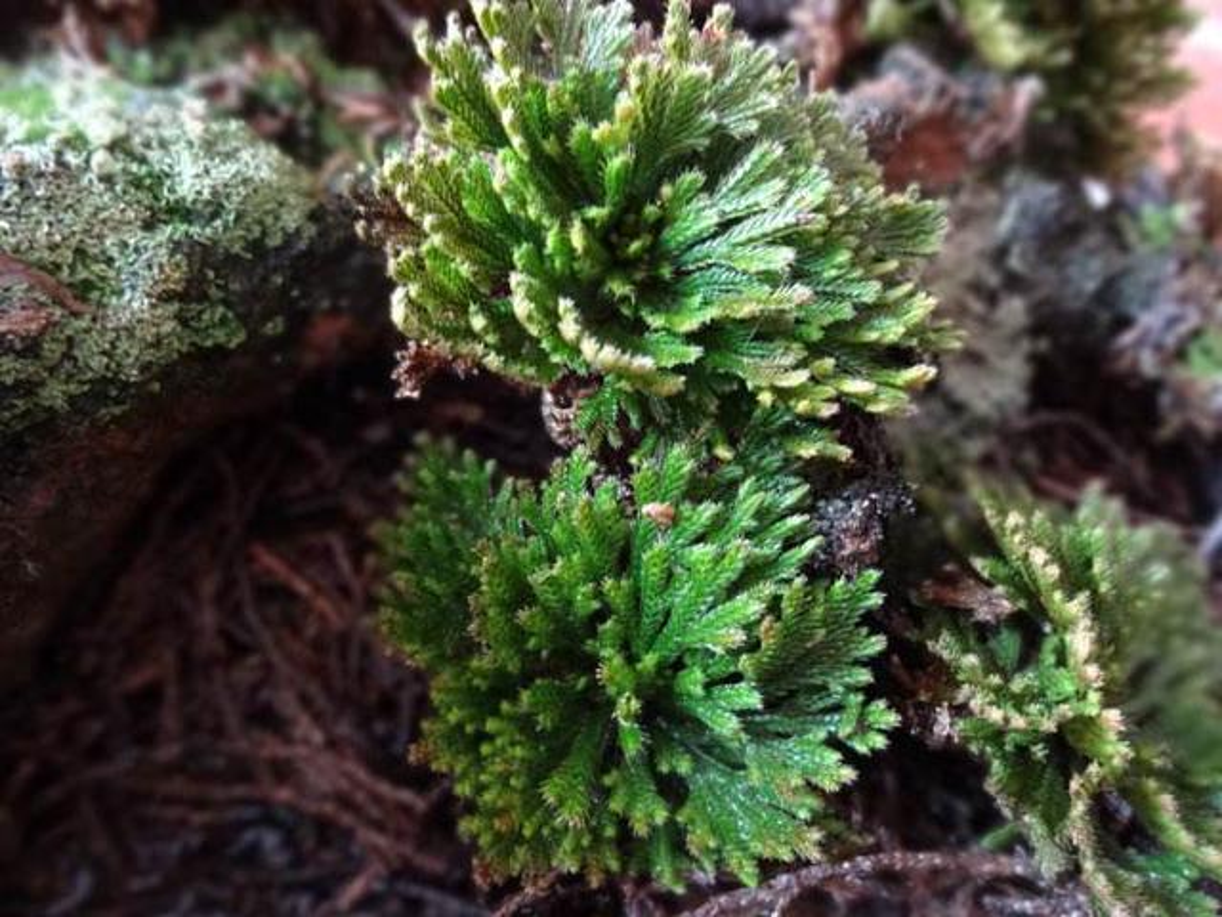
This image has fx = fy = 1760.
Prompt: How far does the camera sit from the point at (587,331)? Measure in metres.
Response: Close to 0.355 m.

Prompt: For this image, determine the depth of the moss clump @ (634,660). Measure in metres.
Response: Somewhere near 0.369 m.

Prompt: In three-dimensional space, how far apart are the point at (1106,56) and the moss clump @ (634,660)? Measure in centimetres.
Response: Somewhere around 25.4 cm.

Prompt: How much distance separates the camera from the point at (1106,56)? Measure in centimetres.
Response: The camera is 51.1 cm from the point at (1106,56).

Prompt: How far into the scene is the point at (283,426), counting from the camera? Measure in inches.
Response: It's 18.1 in away.

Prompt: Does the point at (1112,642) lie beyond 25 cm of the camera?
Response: yep

